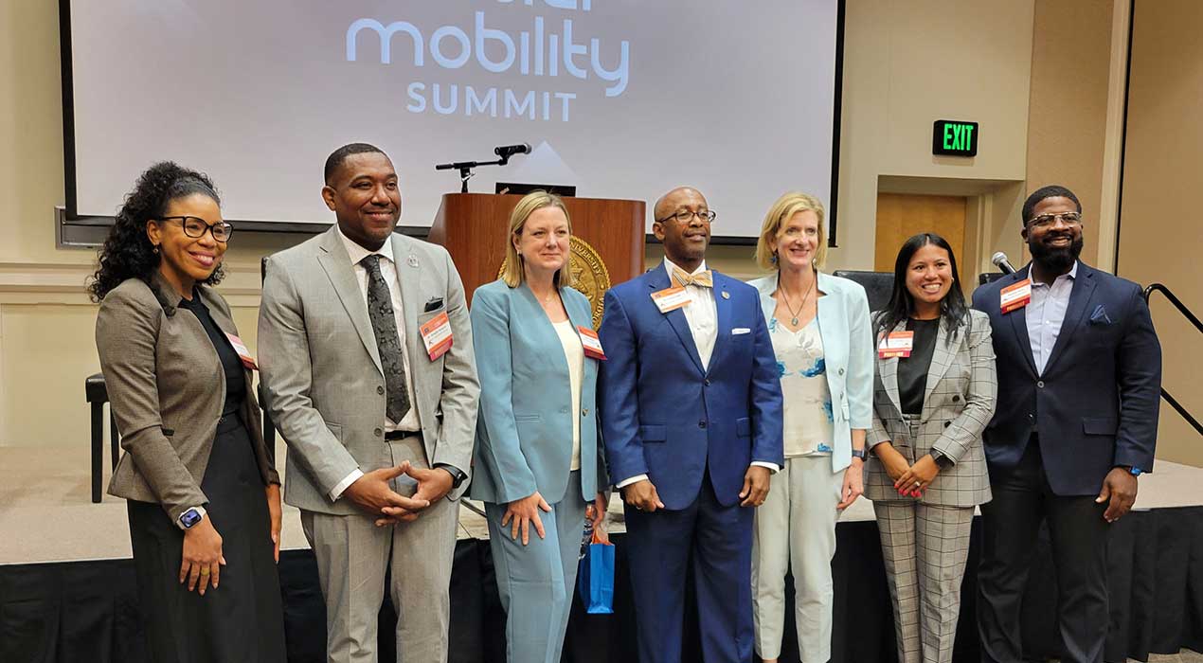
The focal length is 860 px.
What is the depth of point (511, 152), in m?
3.297
